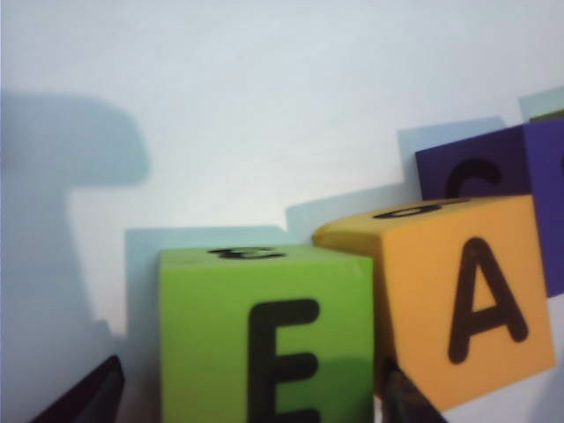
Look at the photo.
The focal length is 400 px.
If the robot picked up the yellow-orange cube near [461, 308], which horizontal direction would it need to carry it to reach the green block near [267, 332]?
left
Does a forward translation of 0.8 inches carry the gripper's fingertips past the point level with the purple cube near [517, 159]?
no
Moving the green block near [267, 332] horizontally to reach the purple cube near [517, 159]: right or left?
right
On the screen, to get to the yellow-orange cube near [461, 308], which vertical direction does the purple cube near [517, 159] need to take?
down
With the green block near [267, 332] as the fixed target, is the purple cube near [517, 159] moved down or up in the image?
down
